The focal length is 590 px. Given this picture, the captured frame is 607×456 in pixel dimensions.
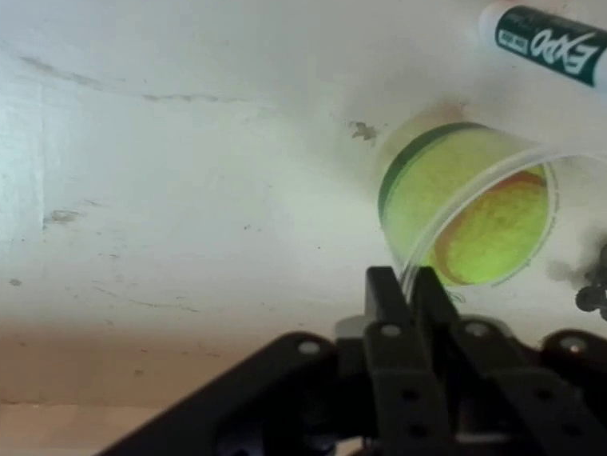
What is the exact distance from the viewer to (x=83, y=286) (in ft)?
0.897

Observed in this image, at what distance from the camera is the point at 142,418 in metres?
0.300

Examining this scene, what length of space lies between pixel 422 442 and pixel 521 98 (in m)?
0.207

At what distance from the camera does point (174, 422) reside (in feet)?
0.317

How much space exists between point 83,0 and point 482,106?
16.7 cm

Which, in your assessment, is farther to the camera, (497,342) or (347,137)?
(347,137)

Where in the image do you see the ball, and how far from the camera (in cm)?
[497, 232], 20.1 cm

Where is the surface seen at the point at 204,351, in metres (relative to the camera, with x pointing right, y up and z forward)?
(-0.051, -0.064, 0.301)

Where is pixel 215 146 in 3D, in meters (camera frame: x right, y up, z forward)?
(-0.038, 0.035, 0.250)

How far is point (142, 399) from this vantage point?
1.012 feet

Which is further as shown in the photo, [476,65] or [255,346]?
[255,346]

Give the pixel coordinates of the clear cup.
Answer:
(454, 198)

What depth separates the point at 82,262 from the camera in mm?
268

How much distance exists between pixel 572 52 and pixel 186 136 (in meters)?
0.148

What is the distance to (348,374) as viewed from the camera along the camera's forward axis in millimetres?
121

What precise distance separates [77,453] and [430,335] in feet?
0.598

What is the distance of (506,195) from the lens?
0.198m

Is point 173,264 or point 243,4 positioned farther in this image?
point 173,264

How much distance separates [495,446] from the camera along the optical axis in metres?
0.095
